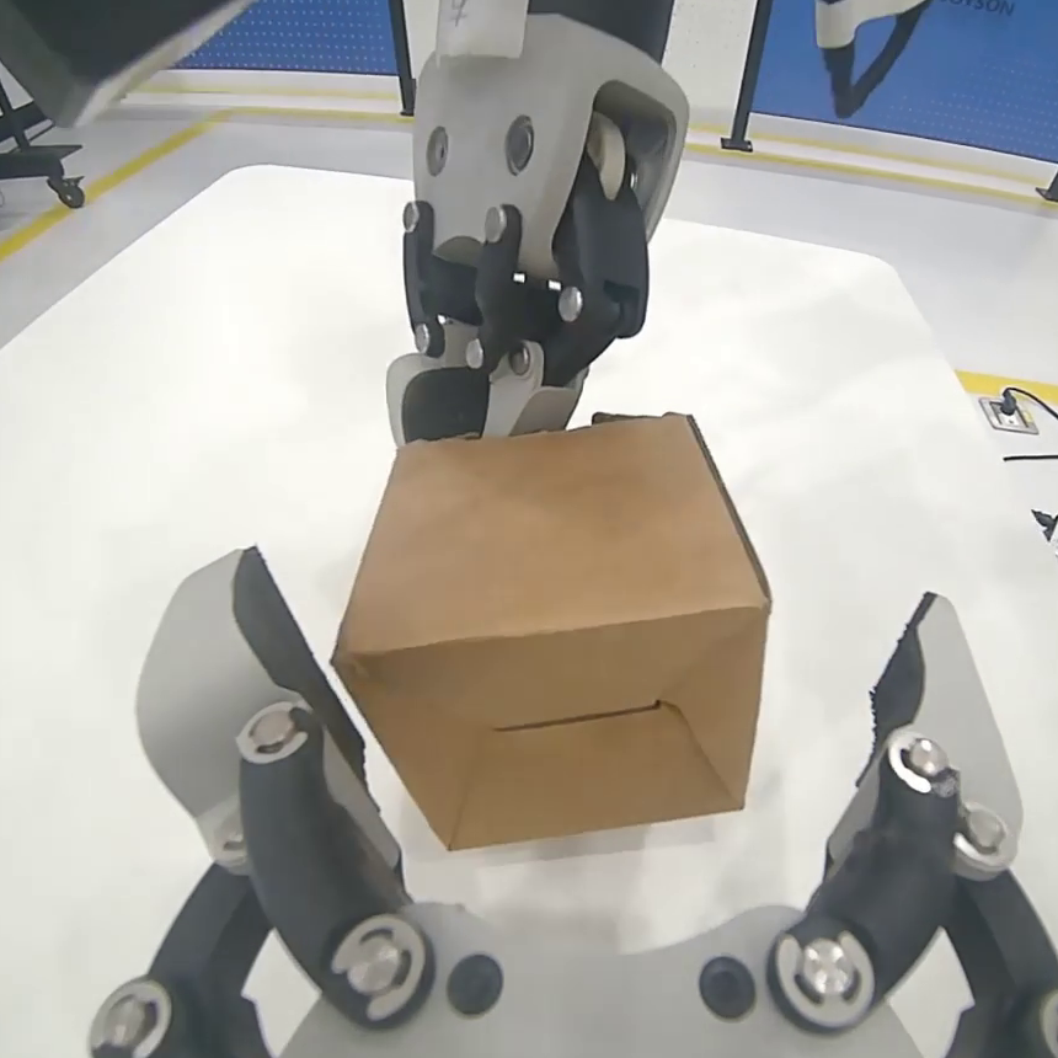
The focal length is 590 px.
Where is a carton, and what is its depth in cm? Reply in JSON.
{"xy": [559, 599], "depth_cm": 11.7}
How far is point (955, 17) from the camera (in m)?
2.137
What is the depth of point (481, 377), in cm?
17.6
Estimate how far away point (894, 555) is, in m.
0.294
